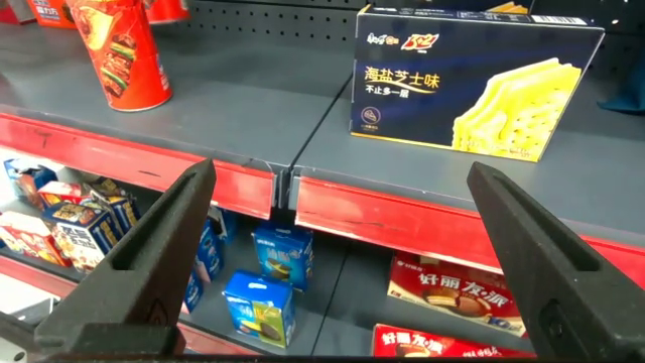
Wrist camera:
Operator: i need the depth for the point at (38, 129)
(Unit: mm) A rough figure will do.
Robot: 338
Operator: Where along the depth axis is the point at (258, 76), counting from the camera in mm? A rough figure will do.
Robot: 445
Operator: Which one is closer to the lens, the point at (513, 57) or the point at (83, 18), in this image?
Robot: point at (513, 57)
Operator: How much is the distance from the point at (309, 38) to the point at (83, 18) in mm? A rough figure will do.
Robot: 297
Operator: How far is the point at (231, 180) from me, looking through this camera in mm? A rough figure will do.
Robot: 294
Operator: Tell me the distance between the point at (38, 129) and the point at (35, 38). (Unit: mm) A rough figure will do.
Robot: 325
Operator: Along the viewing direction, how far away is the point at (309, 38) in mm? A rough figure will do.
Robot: 512
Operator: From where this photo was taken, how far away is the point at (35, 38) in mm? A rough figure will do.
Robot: 541
